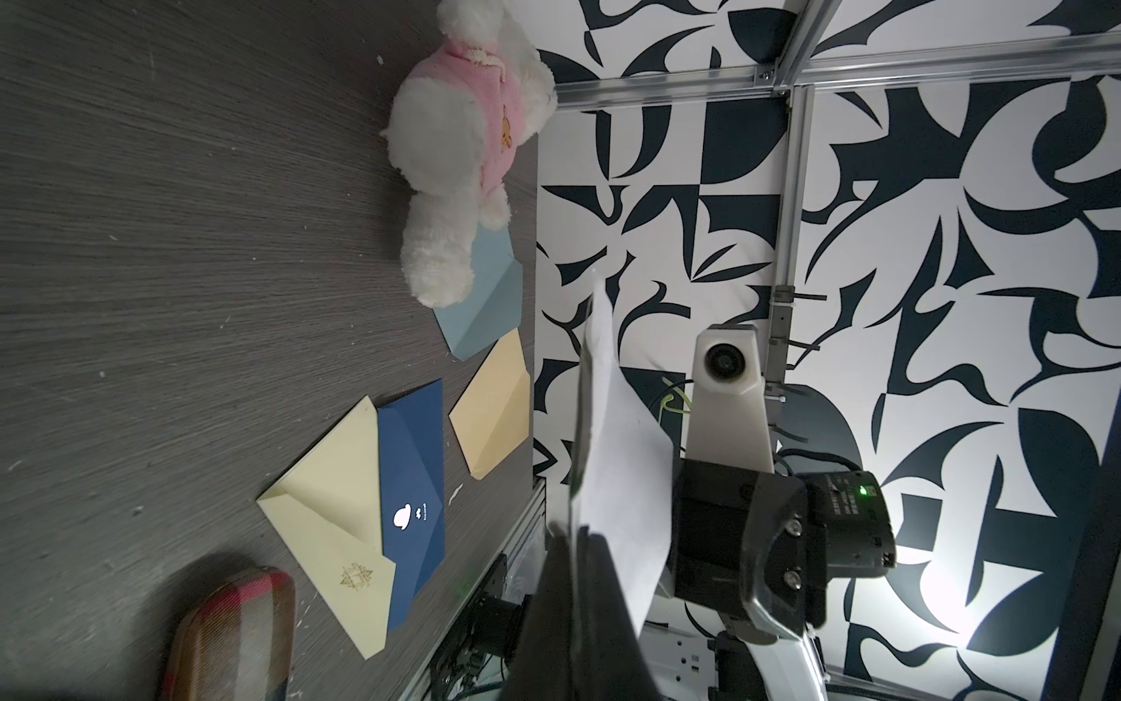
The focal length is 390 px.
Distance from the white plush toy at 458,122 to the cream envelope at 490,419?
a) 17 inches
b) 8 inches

a)

